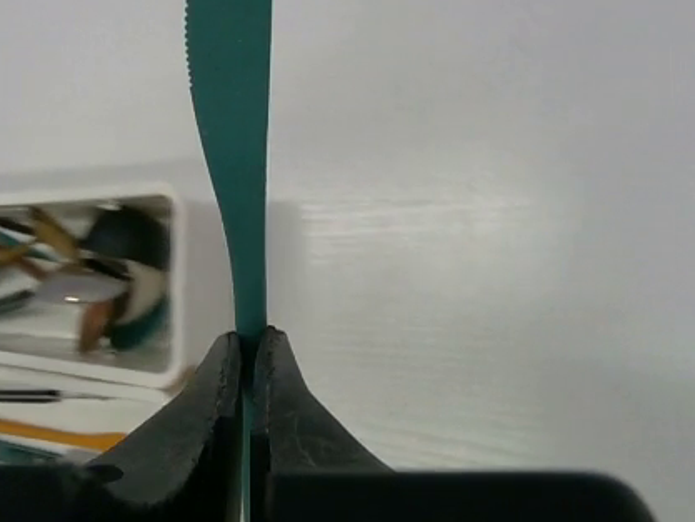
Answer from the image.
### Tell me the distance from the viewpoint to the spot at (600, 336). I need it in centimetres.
About 28.4 centimeters

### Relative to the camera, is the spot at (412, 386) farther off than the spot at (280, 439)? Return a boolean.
True

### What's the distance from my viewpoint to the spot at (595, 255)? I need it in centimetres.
About 28.6 centimeters

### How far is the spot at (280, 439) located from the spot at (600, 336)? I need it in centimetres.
About 22.9 centimeters

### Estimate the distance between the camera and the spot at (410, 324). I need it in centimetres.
About 31.7 centimeters

